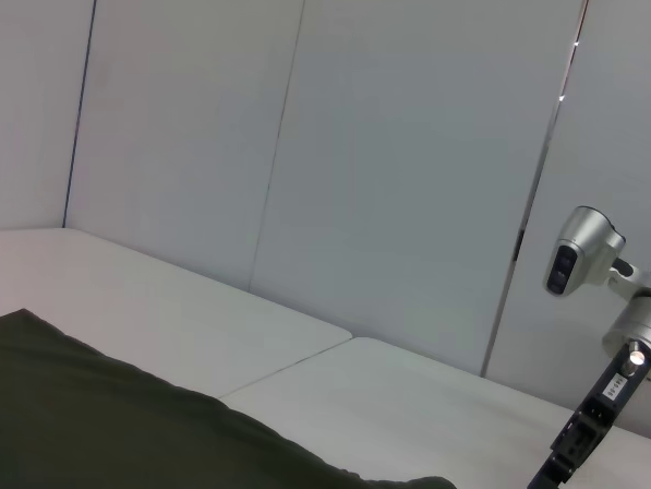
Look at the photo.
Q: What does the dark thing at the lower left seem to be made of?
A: Fabric
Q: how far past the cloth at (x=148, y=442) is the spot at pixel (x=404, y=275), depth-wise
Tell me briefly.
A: 37.4 cm.
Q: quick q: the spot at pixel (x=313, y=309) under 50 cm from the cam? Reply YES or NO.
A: NO.
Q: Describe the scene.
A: A dark green cloth lies across a white surface with a seam in it, and tall pale grey panels stand behind. On the right, part of a silver robot arm with a black attachment comes into view. The picture is tilted, so the surface slopes down to the right.
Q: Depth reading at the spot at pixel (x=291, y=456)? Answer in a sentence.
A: I'd say 51.6 cm.
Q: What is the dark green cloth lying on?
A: The dark green cloth is on the white surface.
